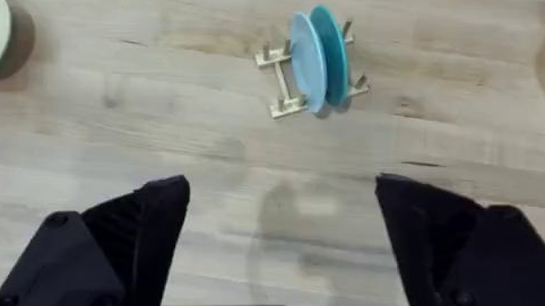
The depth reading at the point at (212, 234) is 20.4 inches.
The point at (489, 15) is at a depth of 21.3 inches.
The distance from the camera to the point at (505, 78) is 21.0 inches.
